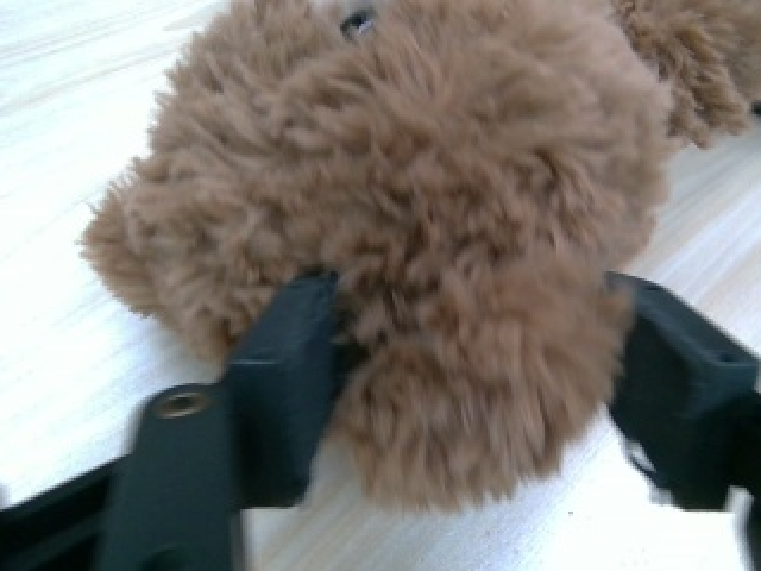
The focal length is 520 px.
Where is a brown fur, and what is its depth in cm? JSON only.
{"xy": [429, 158], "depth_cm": 9.0}
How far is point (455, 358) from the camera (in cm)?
8.5
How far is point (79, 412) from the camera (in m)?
0.153
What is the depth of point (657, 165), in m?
0.100
